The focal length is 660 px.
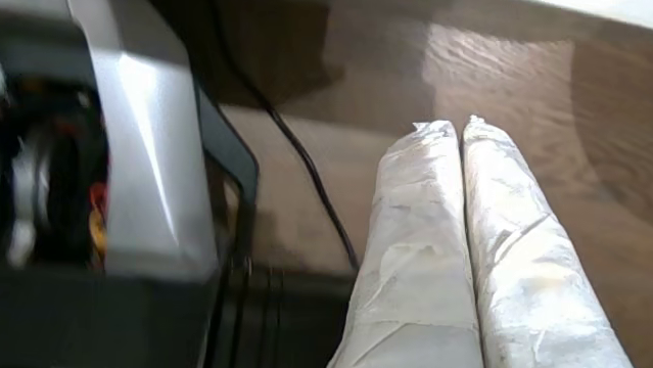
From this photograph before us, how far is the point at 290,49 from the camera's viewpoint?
0.853 meters

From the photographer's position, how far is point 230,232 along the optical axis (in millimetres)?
760

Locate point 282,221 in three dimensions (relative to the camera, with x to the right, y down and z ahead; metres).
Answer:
(-0.056, 0.049, 0.881)

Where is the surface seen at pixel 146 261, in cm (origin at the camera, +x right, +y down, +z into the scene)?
(-17.2, 7.5, 66.2)

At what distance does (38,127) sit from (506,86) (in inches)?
22.16

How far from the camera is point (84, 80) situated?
63.6 cm

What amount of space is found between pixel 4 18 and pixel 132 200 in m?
0.194

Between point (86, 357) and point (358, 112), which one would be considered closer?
point (86, 357)

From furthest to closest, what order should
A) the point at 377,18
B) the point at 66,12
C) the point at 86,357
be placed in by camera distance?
the point at 377,18 → the point at 66,12 → the point at 86,357

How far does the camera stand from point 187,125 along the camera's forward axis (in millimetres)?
663

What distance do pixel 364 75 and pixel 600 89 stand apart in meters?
0.329

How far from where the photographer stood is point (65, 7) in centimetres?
62.4

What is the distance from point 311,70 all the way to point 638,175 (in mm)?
490

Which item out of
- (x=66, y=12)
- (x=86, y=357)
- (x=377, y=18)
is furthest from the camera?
(x=377, y=18)

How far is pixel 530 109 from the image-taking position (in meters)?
0.880

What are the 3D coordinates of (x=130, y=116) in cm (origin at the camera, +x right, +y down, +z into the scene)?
(-18.0, -6.3, 63.5)

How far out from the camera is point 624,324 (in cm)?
96.1

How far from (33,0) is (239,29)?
10.75 inches

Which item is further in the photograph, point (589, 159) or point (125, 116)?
point (589, 159)

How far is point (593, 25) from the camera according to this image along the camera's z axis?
1.080 ft

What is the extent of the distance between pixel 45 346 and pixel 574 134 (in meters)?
0.765

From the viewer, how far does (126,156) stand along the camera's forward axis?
64.3 centimetres
